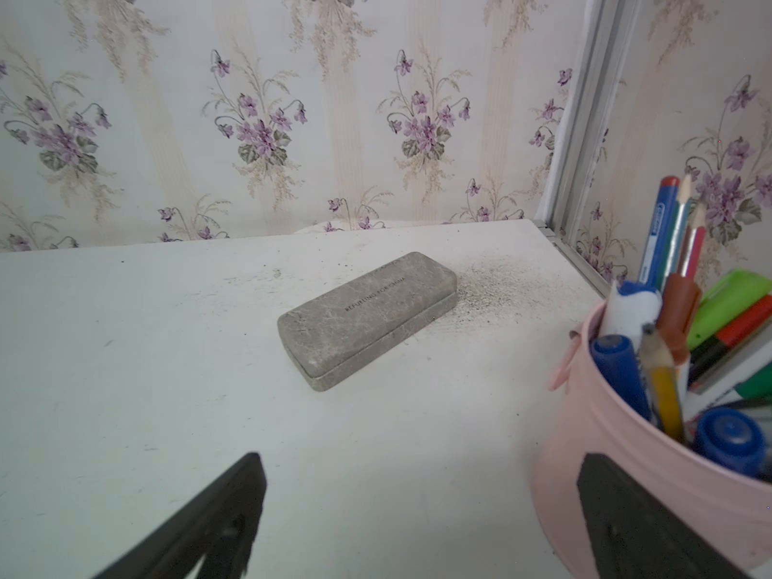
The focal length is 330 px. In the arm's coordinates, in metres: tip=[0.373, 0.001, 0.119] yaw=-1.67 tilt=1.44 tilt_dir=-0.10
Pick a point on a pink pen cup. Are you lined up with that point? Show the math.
Pink pen cup: pixel (703, 501)
Going straight down, the gripper lands: below the picture
Error right in the picture ≈ 0.094 m
Error up in the picture ≈ 0.002 m
Picture right, in the arm's axes = (cos(yaw), sin(yaw)) = (cos(-1.67), sin(-1.67)) = (-0.099, -0.995)
Picture up, in the arm's axes = (-sin(yaw), cos(yaw)) = (0.995, -0.099)
Move = error right · picture right + error up · picture up = 0.094 · (-0.099, -0.995) + 0.002 · (0.995, -0.099) = (-0.007, -0.094) m
Goal = tip + move = (0.373, 0.001) + (-0.007, -0.094) = (0.366, -0.093) m
Length of the move = √((-0.007)² + (-0.094)²) = 0.094 m
Lined up (within 0.02 m)? 0.094 ≥ 0.02, so no
